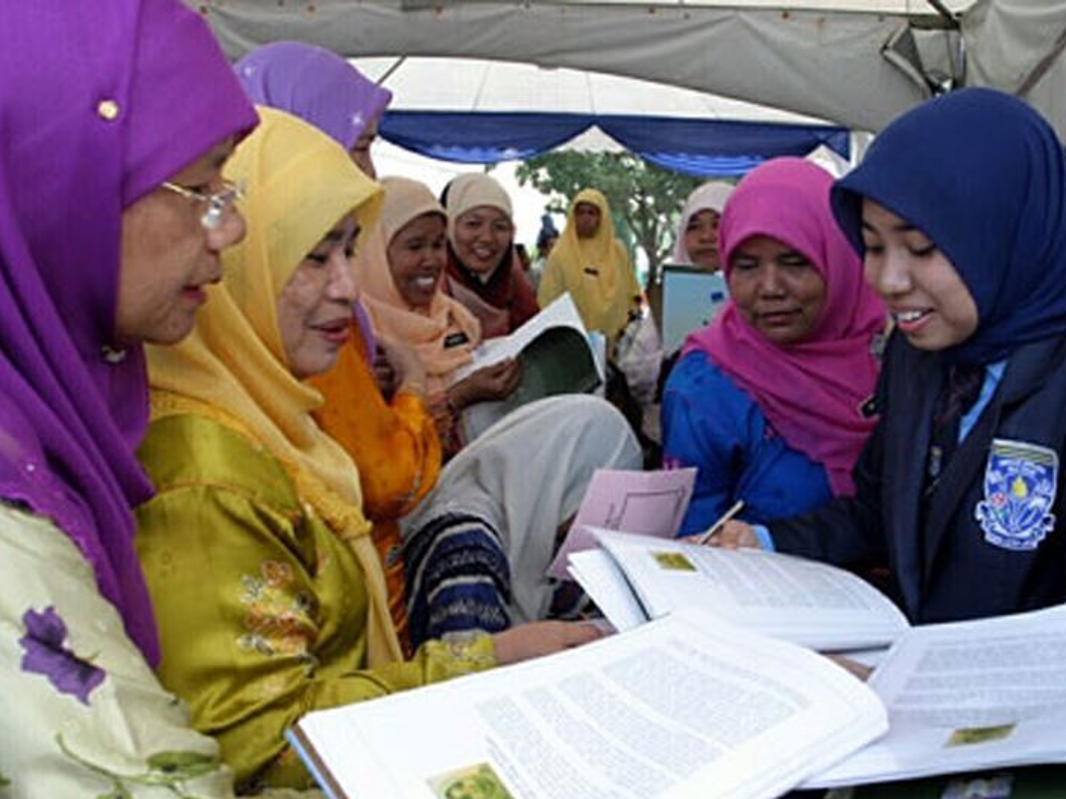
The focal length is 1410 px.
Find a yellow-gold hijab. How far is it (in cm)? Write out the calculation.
Location: (252, 341)
Endpoints: (261, 108), (371, 664)
Size in the image = √((371 - 261)² + (664 - 108)²) = 567 px
Physical size ≈ 51.5 cm
Depth = focal length × physical size / size in the image = 1410 × 51.5 / 567 = 128.1 cm
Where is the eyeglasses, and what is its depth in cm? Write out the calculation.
Location: (211, 201)
Endpoints: (161, 187), (234, 204)
Size in the image = √((234 - 161)² + (204 - 187)²) = 75 px
Physical size ≈ 5.6 cm
Depth = focal length × physical size / size in the image = 1410 × 5.6 / 75 = 105.3 cm
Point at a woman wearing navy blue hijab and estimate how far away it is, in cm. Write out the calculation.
Location: (1007, 382)
Endpoints: (957, 94), (1043, 605)
Size in the image = √((1043 - 957)² + (605 - 94)²) = 518 px
Physical size ≈ 48.8 cm
Depth = focal length × physical size / size in the image = 1410 × 48.8 / 518 = 132.8 cm
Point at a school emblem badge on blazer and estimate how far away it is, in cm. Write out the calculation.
Location: (1018, 494)
Endpoints: (1010, 549), (1025, 442)
Size in the image = √((1025 - 1010)² + (549 - 442)²) = 108 px
Physical size ≈ 9.6 cm
Depth = focal length × physical size / size in the image = 1410 × 9.6 / 108 = 125.3 cm
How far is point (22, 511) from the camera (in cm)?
86.9
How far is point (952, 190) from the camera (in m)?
1.32
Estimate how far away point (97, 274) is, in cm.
99.8
